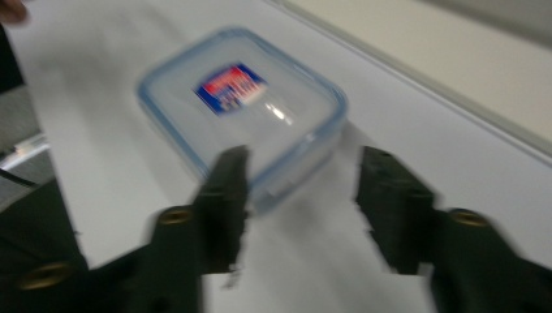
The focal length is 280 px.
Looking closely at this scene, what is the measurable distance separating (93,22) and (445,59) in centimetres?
38.2

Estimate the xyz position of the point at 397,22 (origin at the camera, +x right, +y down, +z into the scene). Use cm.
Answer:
(10.6, -11.5, 24.3)

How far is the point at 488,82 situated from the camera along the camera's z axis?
0.195 metres

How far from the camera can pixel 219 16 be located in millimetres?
312

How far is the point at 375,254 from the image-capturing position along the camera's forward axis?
157 millimetres

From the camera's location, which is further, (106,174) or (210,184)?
(106,174)

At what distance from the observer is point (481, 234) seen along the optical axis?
2.42 inches

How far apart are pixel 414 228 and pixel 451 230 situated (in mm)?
11

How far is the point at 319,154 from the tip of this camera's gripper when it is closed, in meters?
0.088

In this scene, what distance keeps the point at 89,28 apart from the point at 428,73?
370 millimetres

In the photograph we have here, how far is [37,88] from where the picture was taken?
0.282m

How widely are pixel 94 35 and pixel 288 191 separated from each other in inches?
11.95

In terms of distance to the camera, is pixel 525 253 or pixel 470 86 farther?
pixel 470 86

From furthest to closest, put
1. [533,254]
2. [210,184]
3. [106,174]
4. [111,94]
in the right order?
[111,94] > [106,174] > [533,254] > [210,184]

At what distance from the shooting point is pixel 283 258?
0.162m

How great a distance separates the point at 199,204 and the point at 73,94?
272 millimetres

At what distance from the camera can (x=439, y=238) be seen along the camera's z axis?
68 millimetres

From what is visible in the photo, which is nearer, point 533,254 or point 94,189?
point 533,254

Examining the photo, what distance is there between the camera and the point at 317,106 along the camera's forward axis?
6.13 inches

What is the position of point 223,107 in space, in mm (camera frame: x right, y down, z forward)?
(-30, -28, 162)

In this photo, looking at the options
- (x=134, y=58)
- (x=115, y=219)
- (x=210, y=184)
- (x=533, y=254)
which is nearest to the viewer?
(x=210, y=184)

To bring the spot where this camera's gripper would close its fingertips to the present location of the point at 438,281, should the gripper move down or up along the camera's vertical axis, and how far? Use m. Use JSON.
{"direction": "down", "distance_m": 0.022}

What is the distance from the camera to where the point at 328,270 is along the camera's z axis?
155 millimetres

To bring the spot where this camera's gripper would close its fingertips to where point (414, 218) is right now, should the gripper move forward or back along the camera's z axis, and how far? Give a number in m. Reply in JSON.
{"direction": "back", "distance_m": 0.039}

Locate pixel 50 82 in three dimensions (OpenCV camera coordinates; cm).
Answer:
(-22.8, -7.4, 28.4)

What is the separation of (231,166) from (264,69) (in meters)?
0.107

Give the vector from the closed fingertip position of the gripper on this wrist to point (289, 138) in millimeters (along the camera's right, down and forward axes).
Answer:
(-2, -15, 34)
